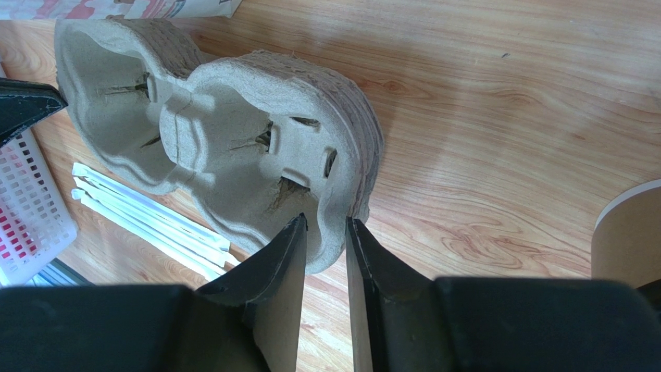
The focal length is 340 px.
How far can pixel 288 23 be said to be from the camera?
0.663ft

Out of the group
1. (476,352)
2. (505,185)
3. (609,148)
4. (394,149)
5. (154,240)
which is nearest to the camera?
(476,352)

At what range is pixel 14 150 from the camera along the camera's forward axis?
0.399 meters

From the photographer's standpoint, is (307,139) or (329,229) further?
(307,139)

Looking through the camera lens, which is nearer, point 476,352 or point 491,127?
point 476,352

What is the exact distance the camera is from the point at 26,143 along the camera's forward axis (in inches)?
16.22

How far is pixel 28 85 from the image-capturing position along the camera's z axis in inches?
8.03

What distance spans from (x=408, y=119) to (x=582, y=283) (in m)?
0.167

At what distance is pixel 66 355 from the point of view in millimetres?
30

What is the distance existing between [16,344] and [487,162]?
0.627ft

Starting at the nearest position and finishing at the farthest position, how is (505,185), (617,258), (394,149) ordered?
1. (617,258)
2. (505,185)
3. (394,149)

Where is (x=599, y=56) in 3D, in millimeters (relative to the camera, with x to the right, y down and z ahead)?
(114, -55, 142)

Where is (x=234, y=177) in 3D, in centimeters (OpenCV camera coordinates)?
(-5.9, -0.5, 20.5)

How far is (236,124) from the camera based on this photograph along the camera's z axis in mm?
192

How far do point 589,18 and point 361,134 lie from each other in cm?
10.5

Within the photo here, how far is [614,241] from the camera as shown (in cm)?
13.2

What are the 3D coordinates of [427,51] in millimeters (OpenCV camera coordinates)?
(50, -69, 173)

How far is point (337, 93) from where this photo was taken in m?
0.141

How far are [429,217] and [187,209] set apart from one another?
23.9 centimetres

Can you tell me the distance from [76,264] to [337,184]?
0.623m

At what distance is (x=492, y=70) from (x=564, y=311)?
15.8 centimetres

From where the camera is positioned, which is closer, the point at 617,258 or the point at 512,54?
the point at 617,258

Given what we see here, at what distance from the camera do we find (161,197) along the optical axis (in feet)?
1.143
